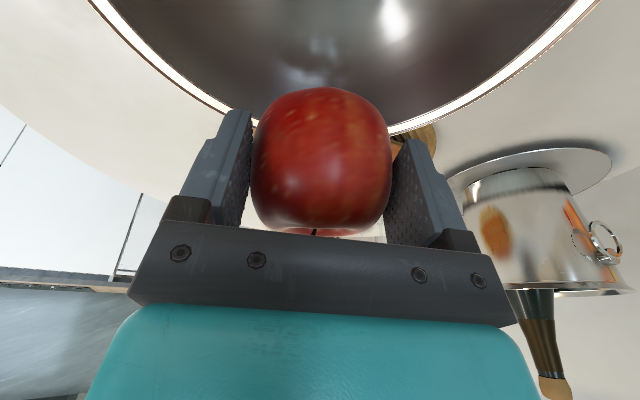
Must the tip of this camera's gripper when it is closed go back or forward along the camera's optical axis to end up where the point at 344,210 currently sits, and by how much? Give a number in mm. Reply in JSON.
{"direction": "back", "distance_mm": 30}

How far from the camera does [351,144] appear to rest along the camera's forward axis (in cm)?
9.9

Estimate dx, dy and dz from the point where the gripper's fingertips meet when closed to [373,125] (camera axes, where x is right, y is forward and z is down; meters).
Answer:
(0.021, -0.021, -0.009)

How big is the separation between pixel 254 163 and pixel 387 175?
0.195ft

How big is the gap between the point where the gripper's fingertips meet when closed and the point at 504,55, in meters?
0.114

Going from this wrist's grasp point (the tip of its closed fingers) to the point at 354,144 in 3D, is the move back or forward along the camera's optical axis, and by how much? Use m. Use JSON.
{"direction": "back", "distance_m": 0.030}

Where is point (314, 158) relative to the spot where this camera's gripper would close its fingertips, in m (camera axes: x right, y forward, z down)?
(-0.004, -0.034, 0.007)

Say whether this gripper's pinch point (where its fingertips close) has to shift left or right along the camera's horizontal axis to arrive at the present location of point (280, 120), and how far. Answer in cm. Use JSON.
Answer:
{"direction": "left", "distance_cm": 1.9}

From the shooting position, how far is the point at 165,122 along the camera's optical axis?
34.3cm

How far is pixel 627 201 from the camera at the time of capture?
77.3 centimetres

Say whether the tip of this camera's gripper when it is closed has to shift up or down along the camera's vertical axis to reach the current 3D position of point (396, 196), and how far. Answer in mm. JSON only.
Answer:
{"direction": "down", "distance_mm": 21}

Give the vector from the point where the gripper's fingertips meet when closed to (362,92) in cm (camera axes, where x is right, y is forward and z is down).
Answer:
(3.1, 6.8, -6.1)

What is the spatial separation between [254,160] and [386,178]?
2.34 inches

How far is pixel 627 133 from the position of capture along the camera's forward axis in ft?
1.115

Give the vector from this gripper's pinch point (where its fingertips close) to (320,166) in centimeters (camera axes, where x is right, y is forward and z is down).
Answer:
(-0.2, -3.4, 1.0)

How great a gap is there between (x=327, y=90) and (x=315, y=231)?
0.067 m

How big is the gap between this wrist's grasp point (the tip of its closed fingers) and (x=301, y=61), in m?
0.113

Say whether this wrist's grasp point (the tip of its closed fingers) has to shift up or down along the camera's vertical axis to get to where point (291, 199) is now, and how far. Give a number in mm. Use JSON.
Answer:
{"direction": "down", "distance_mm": 23}

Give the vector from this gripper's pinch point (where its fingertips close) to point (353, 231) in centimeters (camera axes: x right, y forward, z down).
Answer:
(1.5, -0.3, 3.9)

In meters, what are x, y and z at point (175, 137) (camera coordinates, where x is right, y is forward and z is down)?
(-0.214, 0.372, -0.093)
